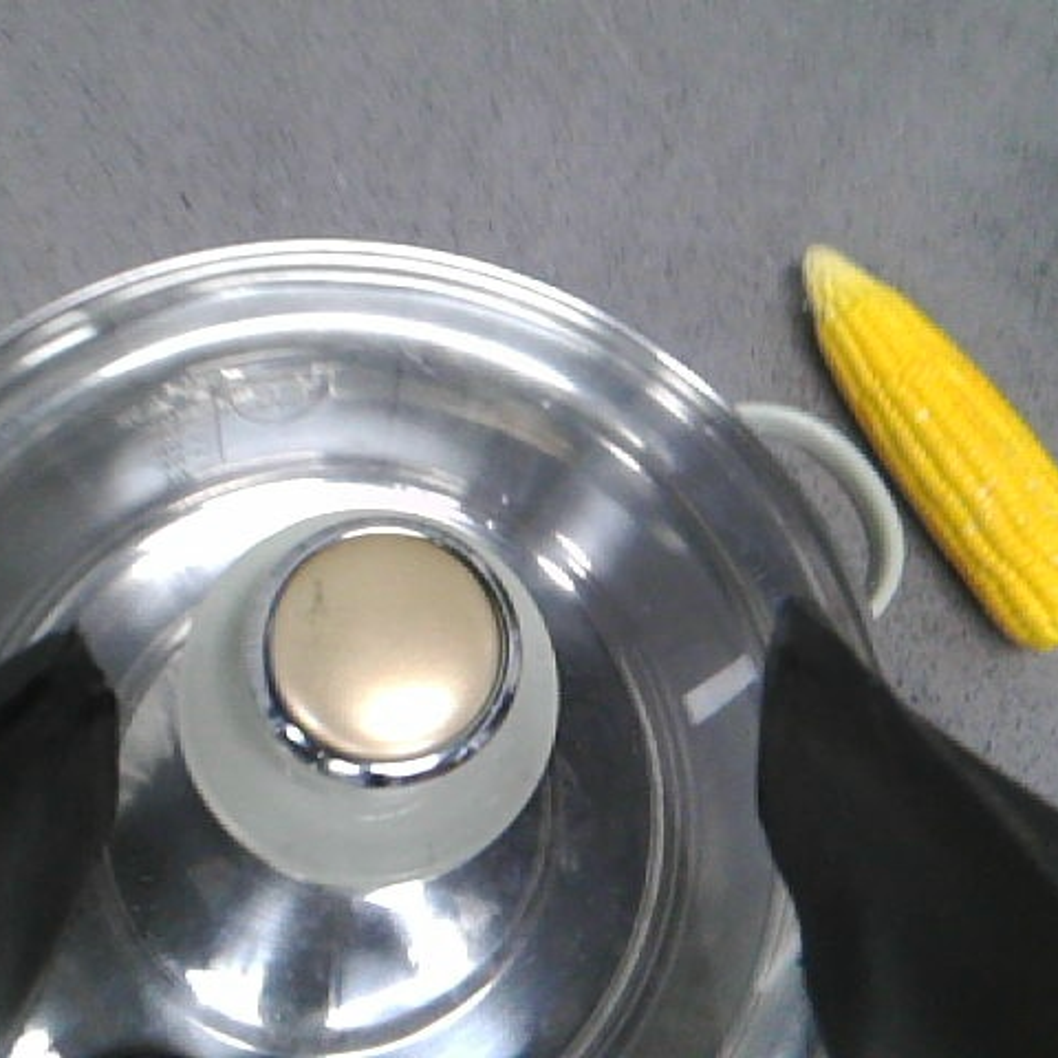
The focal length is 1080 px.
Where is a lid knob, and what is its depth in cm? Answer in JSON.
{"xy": [386, 651], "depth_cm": 17.5}
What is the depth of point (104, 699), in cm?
10.9
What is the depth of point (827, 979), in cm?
9.6
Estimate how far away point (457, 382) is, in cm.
27.9
